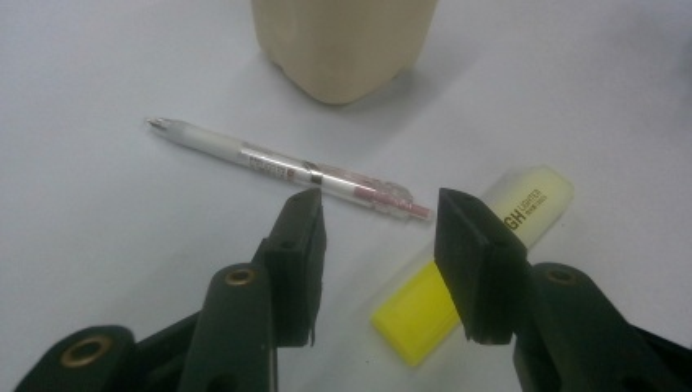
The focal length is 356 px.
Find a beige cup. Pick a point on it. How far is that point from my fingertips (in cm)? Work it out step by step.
Where the fingertips would meet: pixel (376, 219), depth ≈ 11.4 cm
Beige cup: pixel (341, 44), depth ≈ 16.1 cm
Forward = object depth − fingertip depth = 16.1 − 11.4 = 4.7 cm
Right of the fingertips ≈ -1.2 cm
Down from the fingertips ≈ -7.6 cm
Total distance = √(forward² + right² + down²) = √(4.7² + (-1.2)² + (-7.6)²) = 9.0 cm
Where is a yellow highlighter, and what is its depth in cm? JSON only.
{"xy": [418, 316], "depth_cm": 13.3}
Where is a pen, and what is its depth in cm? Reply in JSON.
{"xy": [284, 165], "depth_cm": 16.8}
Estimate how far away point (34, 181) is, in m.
0.160
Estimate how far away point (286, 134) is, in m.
0.190
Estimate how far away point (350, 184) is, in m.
0.167
